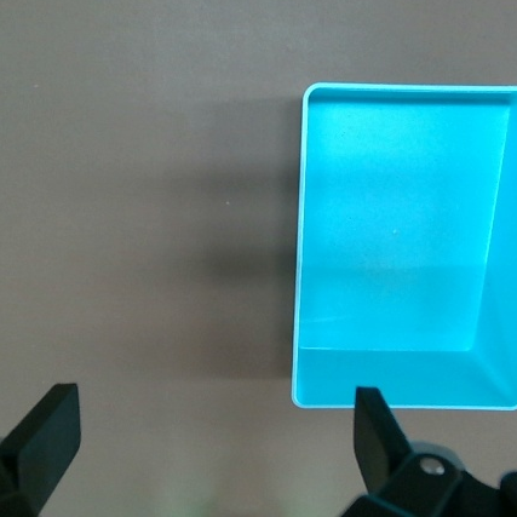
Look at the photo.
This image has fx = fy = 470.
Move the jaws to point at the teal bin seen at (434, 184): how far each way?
Right: 21.6 cm, up: 6.7 cm
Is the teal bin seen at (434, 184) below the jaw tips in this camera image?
No
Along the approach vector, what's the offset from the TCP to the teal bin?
~36.2 cm
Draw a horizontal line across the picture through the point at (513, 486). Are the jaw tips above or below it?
Above
